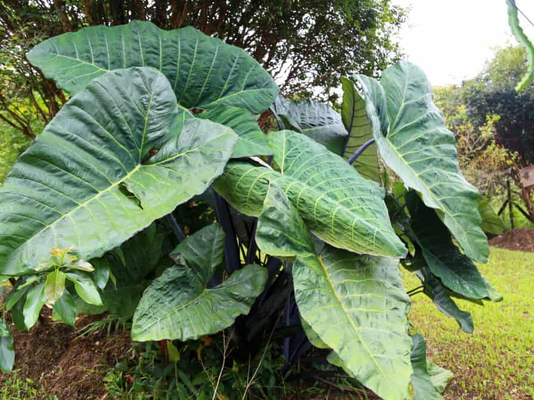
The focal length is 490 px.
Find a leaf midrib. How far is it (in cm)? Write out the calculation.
Location: (348, 316)
Edge pixels: (315, 256), (384, 377)
Size in the image = √((384 − 315)² + (377 − 256)²) = 139 px
Physical size ≈ 43.2 cm
Distance from the camera = focal length × physical size / size in the image = 490 × 43.2 / 139 = 152.3 cm
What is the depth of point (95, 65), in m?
1.971
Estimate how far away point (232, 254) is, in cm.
216.6
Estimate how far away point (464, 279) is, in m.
1.936
